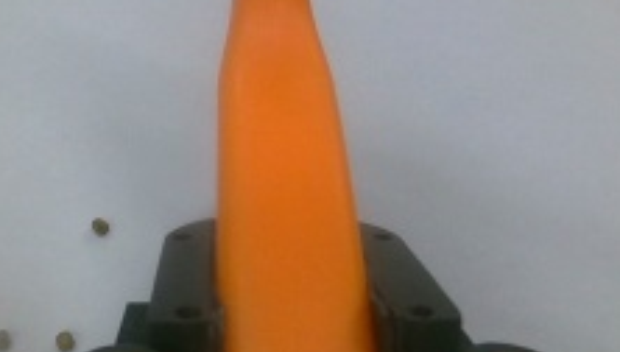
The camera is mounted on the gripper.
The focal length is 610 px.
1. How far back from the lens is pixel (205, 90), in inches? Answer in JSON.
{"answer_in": 8.0}
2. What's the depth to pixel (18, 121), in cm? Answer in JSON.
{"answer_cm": 18.5}
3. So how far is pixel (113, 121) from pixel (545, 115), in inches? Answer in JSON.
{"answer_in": 5.6}
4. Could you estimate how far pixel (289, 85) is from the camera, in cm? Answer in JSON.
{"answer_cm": 8.6}
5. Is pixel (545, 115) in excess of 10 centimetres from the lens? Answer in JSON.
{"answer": true}
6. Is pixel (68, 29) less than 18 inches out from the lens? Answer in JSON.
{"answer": true}
